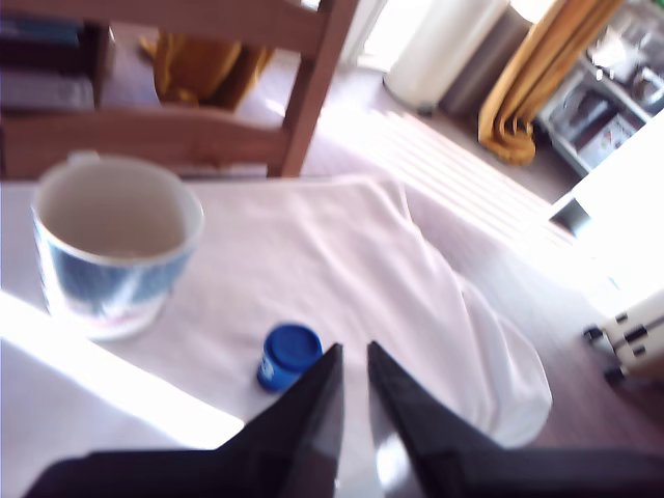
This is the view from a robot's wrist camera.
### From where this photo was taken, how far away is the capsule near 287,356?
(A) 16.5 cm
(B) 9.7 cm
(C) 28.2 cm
C

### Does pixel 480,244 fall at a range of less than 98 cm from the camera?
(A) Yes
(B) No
B

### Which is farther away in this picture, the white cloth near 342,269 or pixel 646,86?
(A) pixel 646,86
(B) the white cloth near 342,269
A

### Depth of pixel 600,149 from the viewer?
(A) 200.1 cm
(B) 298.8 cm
B

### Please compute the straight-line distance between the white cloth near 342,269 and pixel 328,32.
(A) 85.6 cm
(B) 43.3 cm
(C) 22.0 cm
C

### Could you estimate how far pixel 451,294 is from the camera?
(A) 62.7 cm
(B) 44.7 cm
B

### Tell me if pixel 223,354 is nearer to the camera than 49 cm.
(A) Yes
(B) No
A

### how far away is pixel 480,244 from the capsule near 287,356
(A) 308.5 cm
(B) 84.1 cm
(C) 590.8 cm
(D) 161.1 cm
D

